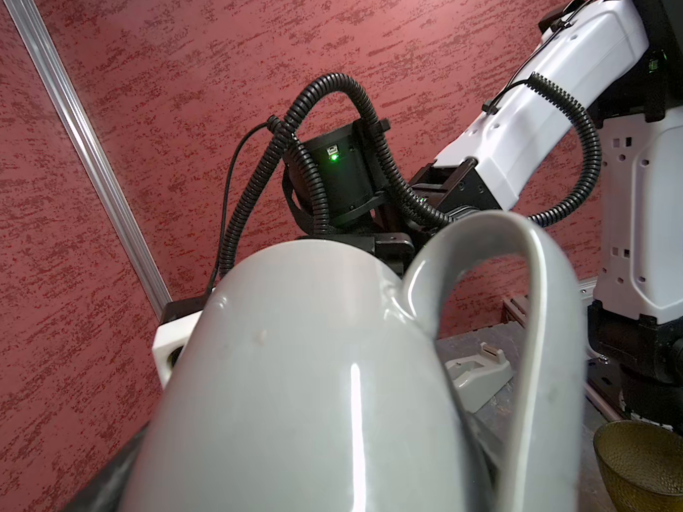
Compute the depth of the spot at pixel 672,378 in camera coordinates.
Roughly 36.8cm.

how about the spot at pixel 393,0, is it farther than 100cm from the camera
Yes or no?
No.

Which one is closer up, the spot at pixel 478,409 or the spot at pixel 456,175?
The spot at pixel 456,175.

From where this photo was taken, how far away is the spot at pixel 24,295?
Roughly 45.7cm.

